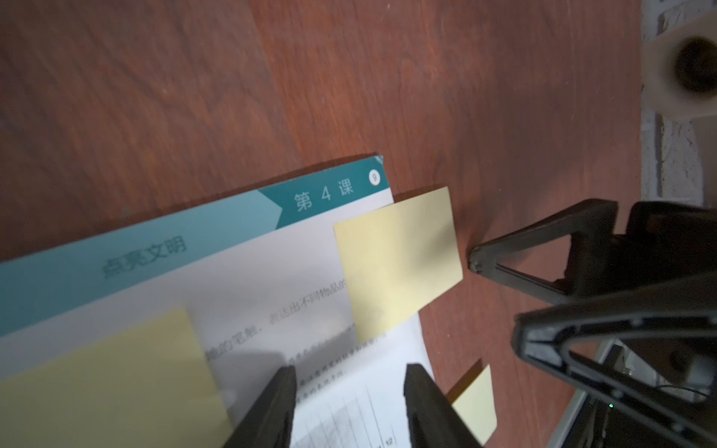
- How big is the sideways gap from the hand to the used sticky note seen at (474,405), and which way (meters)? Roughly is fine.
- Right: 0.08 meters.
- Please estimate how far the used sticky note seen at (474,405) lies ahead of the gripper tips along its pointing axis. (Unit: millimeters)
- Approximately 38 millimeters.
